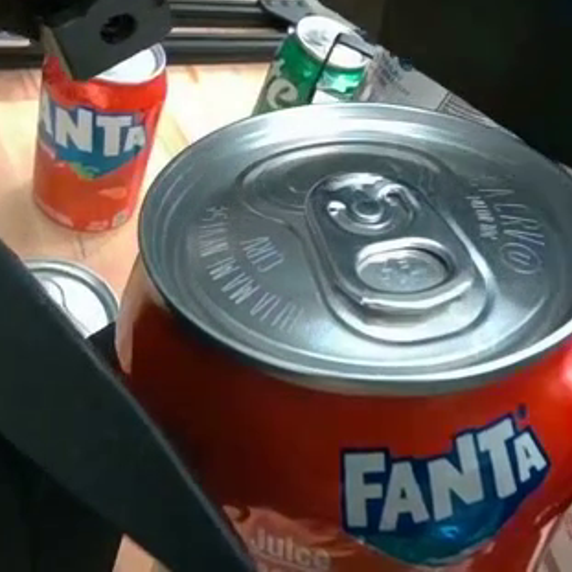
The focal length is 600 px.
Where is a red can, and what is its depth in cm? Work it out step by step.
Pixel: (102, 111)
Edge pixels: (39, 132), (153, 141)
Size in pixels = sqrt((153 - 39)^2 + (141 - 132)^2) = 114 px
True size ≈ 6.1 cm
Depth = focal length * true size / size in pixels = 600 * 6.1 / 114 = 32.1 cm
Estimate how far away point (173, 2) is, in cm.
55.9
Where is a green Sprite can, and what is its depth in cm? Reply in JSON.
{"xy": [319, 67], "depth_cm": 38.8}
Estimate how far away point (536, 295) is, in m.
0.072
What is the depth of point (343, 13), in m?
0.108
